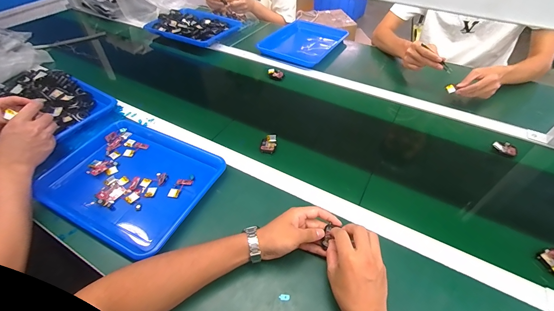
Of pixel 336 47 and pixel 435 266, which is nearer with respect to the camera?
pixel 435 266

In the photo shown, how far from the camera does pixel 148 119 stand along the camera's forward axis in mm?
697

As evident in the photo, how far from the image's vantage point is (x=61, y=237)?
0.481 meters

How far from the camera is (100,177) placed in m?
0.560

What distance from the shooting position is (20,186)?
486mm

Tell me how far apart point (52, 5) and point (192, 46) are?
1.324m

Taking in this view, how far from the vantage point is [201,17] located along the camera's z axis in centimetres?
107.3

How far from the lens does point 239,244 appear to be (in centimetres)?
41.2

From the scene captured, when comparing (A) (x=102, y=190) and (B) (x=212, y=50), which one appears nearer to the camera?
(A) (x=102, y=190)

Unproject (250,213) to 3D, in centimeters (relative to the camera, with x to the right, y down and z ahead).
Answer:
(-5.4, 11.7, 53.6)

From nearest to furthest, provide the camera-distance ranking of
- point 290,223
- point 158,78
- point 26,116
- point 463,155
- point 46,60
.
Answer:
point 290,223, point 26,116, point 46,60, point 463,155, point 158,78

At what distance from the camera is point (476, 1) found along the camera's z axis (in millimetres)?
252

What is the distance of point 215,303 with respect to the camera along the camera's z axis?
1.347ft

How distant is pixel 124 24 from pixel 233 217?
1.105m

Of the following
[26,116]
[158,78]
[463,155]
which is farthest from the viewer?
[158,78]

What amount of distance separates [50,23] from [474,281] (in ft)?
5.597

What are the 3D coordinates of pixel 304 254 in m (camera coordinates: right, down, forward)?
(0.047, 0.172, 0.460)

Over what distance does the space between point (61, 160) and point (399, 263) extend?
705mm

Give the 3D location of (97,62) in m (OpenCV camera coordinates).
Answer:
(-0.692, -0.359, 1.026)

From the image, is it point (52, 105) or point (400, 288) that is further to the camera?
point (52, 105)

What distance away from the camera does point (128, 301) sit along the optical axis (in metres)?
0.355

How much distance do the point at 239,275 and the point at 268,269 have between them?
48 millimetres

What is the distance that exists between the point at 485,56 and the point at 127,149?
3.701ft
